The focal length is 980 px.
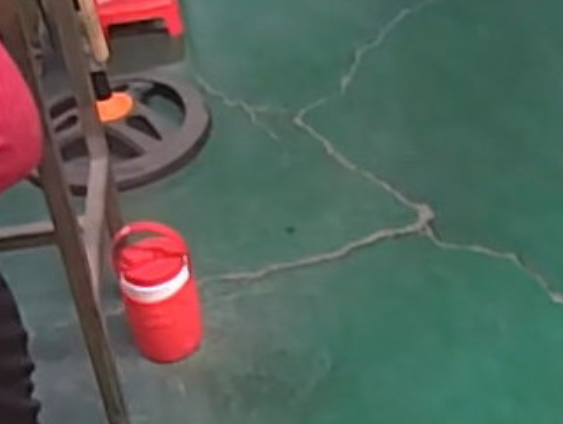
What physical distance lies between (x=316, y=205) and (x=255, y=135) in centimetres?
36.0

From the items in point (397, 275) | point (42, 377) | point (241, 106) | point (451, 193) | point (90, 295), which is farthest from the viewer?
point (241, 106)

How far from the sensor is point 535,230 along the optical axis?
6.598ft

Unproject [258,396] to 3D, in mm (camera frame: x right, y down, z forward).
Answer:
(-39, 323, 1733)

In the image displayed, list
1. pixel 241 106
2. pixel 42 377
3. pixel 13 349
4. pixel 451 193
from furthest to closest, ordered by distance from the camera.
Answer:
1. pixel 241 106
2. pixel 451 193
3. pixel 42 377
4. pixel 13 349

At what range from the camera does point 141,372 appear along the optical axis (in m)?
1.831

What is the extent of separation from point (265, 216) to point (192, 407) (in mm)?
544

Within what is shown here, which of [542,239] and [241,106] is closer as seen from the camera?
[542,239]

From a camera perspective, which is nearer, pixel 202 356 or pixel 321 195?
pixel 202 356

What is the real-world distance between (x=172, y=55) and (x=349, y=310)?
4.243ft

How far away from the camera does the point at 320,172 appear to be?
7.383 feet

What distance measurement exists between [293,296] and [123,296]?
1.112 feet

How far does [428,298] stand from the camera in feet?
6.173

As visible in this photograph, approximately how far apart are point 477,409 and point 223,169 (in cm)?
93.3

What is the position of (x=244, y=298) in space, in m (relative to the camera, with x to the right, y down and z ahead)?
(-0.072, 0.170, 1.939)

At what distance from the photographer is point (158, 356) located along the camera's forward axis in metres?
1.767

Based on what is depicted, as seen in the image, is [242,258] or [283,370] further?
[242,258]

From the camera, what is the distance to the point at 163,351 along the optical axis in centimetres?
176.7

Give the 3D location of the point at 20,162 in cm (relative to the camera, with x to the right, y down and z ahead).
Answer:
(-16.0, -3.1, 60.3)

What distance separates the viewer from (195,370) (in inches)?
71.10

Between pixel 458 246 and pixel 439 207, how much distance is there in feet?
0.437

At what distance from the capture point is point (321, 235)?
2.036m

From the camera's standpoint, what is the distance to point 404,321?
72.29 inches
